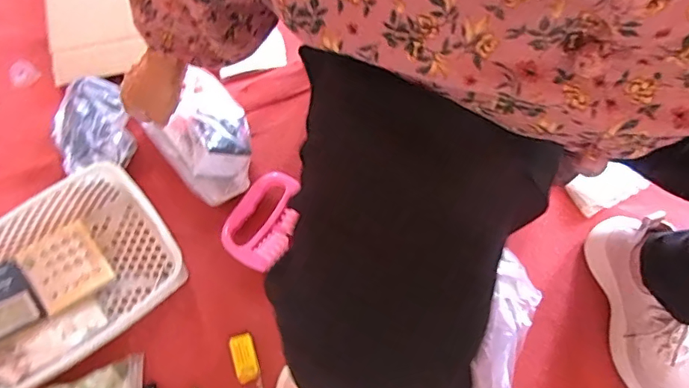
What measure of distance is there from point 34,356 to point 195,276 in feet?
0.703

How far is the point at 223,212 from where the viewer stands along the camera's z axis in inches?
27.96

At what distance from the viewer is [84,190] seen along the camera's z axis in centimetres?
63.9

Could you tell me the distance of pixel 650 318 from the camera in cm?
59.7

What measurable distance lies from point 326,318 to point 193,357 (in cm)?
42.9

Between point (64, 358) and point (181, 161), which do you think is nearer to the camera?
point (64, 358)

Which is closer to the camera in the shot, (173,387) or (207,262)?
(173,387)

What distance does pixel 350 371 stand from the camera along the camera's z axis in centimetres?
26.6

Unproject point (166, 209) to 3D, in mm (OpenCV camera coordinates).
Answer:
(-256, 24, 687)

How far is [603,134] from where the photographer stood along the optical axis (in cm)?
26.3

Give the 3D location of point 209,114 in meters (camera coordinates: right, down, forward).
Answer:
(-0.186, -0.107, 0.673)

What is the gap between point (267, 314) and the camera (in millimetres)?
660

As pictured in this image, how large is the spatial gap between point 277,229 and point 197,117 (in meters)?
0.182

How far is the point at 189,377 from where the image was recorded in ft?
2.041

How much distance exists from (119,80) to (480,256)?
64.5 cm

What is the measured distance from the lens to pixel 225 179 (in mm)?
686

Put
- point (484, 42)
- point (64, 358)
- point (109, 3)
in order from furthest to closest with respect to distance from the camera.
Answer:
point (109, 3)
point (64, 358)
point (484, 42)

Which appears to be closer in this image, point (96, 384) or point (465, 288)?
point (465, 288)

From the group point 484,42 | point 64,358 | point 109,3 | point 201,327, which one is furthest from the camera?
point 109,3

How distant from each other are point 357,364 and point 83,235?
1.717 ft

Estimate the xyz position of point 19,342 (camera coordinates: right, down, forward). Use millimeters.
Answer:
(-406, 185, 578)

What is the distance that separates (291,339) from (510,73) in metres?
0.184

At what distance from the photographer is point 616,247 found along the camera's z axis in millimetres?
644
